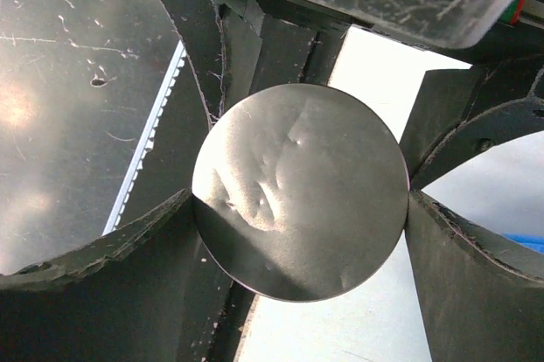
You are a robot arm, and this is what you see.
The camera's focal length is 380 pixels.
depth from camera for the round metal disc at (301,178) 13.8 centimetres, roughly.
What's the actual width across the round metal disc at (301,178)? That'd be about 7.9 centimetres.
